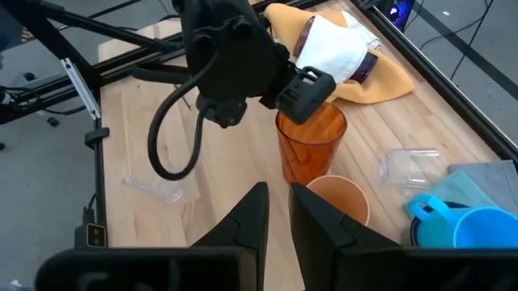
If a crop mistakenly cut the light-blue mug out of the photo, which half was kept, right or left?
Left
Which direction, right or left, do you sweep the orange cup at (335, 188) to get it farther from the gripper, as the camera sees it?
Right
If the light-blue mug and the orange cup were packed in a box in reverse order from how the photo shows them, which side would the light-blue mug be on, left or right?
Left
